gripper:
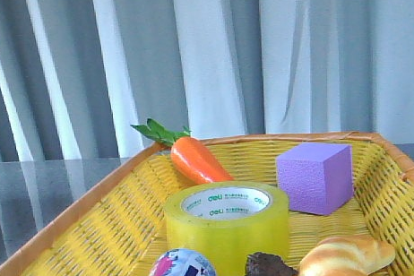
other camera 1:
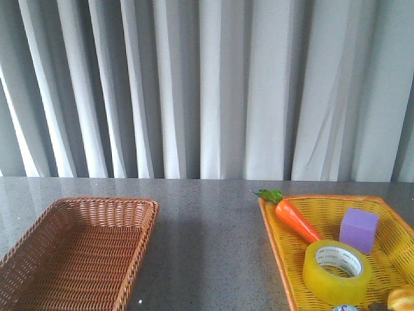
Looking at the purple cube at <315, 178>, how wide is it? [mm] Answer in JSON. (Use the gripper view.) {"estimate_mm": 85}
